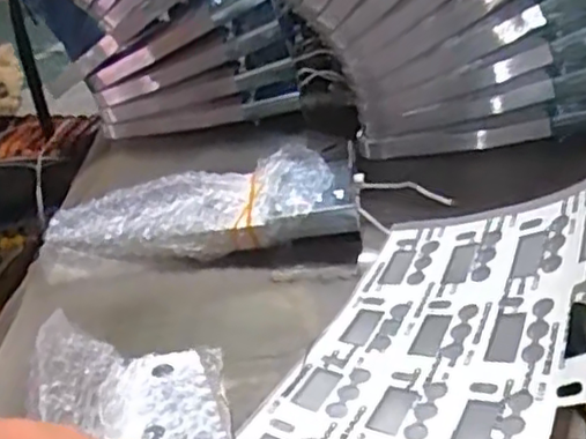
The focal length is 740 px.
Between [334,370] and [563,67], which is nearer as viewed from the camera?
[334,370]

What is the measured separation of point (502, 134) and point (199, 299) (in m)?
0.225

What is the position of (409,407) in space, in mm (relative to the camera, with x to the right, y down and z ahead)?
(44, 70, 281)

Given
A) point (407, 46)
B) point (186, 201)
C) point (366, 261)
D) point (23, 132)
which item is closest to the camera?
point (366, 261)

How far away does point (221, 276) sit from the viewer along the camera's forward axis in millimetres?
378

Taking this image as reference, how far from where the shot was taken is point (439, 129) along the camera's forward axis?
1.566ft

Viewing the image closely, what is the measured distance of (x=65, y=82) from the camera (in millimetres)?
1468

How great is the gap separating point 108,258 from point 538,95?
273mm

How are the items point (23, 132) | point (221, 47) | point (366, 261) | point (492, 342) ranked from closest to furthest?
point (492, 342) → point (366, 261) → point (221, 47) → point (23, 132)

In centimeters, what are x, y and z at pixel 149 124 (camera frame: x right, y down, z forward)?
(-10.9, -7.2, 55.9)

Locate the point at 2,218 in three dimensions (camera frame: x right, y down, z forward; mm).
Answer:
(-491, -1, 1238)

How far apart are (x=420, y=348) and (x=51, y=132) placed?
125.0 cm

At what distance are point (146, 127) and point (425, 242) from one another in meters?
0.280

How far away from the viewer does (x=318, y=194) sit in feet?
1.252

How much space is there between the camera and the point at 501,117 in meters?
0.467

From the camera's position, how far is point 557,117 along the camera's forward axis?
0.466 m

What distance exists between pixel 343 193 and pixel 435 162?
130 millimetres

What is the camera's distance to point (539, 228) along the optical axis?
320mm

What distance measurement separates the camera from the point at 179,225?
38.9 cm

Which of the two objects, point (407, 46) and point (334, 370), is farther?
point (407, 46)

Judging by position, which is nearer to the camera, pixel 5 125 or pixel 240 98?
pixel 240 98

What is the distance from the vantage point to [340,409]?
286 millimetres

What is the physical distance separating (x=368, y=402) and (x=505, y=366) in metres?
0.053
